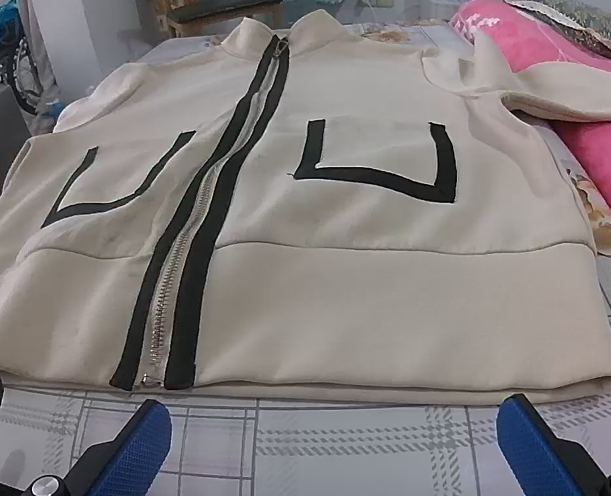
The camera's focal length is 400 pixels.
Judging by eye, the spot at pixel x=576, y=90 is 34.4 cm from the camera.
The distance from the camera to the spot at pixel x=323, y=154 comes out to 29.2 cm.
Judging by eye, the spot at pixel x=563, y=305 is 18.2 cm from the camera.
From the viewpoint of this photo, the spot at pixel x=544, y=40 is 48.7 cm away.
The estimated depth of the spot at pixel x=350, y=299 from the camera is 21.1 cm.
